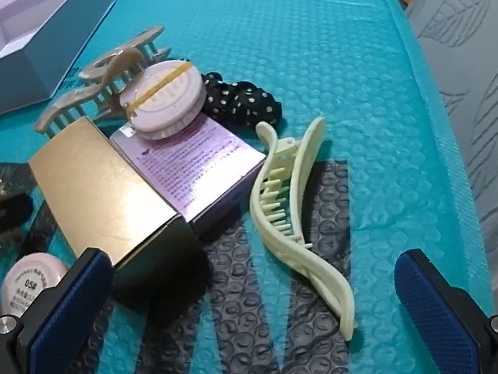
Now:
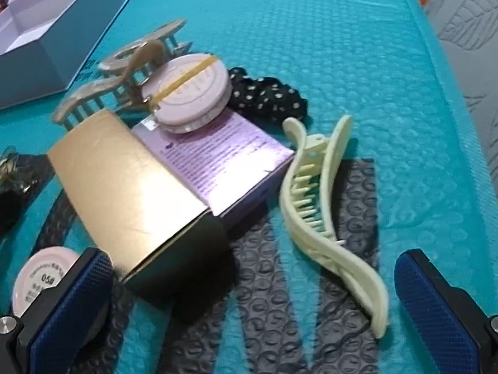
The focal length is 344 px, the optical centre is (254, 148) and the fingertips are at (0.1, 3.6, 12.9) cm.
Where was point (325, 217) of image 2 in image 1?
[294, 220]
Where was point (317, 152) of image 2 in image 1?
[288, 155]
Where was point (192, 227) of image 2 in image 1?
[162, 231]
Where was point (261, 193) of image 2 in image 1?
[233, 197]
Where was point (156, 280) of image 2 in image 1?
[131, 283]
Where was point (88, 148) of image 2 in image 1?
[67, 156]
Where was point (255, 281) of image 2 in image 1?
[228, 284]
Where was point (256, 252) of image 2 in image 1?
[230, 256]
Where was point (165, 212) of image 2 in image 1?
[139, 217]
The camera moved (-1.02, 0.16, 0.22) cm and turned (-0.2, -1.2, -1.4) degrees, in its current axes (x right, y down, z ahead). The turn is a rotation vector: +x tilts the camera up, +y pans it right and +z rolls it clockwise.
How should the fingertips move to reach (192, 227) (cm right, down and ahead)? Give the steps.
Same point in image 1: (162, 231)
Lens distortion: too large to triangulate
Depth ≈ 12.0 cm
Right of the camera = (x - centre x) × depth / focal length = (192 - 254) × 12.0 / 344 = -2.2 cm
Down from the camera = (y - centre y) × depth / focal length = (227 - 148) × 12.0 / 344 = 2.8 cm
From the fingertips = (right, down, depth) - fingertips = (-2.2, 2.8, 12.0) - (0.1, 3.6, 12.9) = (-2.3, -0.8, -0.9) cm
Is that point where the fingertips would close? maybe
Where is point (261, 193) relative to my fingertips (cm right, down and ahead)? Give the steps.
Same point in image 1: (233, 197)
Lens distortion: small
With the camera's turn undone = (233, 197) rotated by (0.2, 1.2, 1.4) degrees = (239, 195)
Parallax in x = 239 - 261 = -22 px
Pixels from centre = 239 - 254 = -15 px
Depth = (focal length × move right - pixels from centre × move ahead) / parallax = (344 × (-1.02) - (-15) × 0.22) / (-22) = (-350.88 - (-3.3)) / (-22) = -347.58 / (-22) = 15.8 cm
Right of the camera = (x - centre x) × depth / focal length = (261 - 254) × 15.8 / 344 = 0.3 cm
Down from the camera = (y - centre y) × depth / focal length = (193 - 148) × 15.8 / 344 = 2.1 cm
From the fingertips = (right, down, depth) - fingertips = (0.3, 2.1, 15.8) - (0.1, 3.6, 12.9) = (0.2, -1.5, 2.9) cm
Is that point where the fingertips would close? no
